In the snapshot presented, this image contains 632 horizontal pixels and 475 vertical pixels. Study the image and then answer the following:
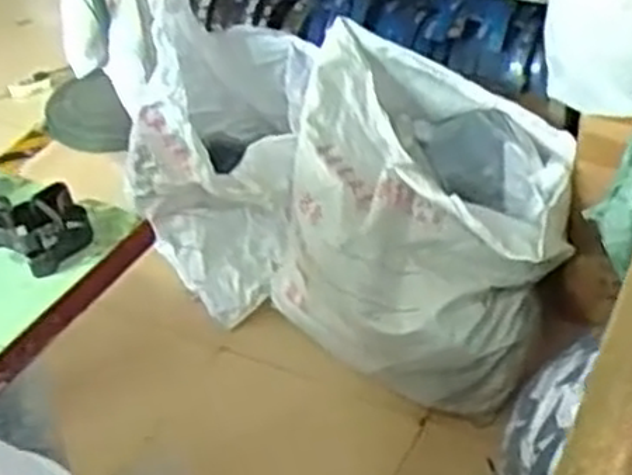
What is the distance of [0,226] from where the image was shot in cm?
118.8

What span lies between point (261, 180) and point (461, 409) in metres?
0.610

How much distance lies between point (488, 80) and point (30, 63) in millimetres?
1261

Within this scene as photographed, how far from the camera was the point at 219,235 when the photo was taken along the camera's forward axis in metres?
2.071

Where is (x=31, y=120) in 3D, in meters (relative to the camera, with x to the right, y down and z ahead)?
(-0.697, -0.291, 2.434)

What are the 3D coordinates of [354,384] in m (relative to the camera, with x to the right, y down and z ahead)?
(0.079, 0.294, 1.912)

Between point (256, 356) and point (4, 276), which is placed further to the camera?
point (256, 356)

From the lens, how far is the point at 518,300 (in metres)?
1.867

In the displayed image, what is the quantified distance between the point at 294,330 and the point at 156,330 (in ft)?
0.914

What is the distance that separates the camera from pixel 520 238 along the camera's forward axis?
5.679 ft

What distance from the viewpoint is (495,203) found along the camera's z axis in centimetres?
189.4

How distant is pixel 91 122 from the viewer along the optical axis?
8.244 ft

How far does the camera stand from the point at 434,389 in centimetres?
186.6

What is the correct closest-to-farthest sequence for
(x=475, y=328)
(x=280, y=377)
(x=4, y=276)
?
1. (x=4, y=276)
2. (x=475, y=328)
3. (x=280, y=377)

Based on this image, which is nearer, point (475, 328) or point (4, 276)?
point (4, 276)

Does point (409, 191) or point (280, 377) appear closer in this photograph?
point (409, 191)

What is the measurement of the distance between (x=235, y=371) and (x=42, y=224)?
2.722 feet

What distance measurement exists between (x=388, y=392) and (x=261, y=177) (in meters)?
0.503

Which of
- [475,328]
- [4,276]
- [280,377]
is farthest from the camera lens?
[280,377]

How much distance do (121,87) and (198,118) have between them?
36.9 cm

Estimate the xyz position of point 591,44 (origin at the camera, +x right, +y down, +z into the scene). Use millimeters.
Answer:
(462, -324, 1552)

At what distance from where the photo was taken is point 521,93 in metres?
1.978

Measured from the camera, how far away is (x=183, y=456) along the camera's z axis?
72.25 inches
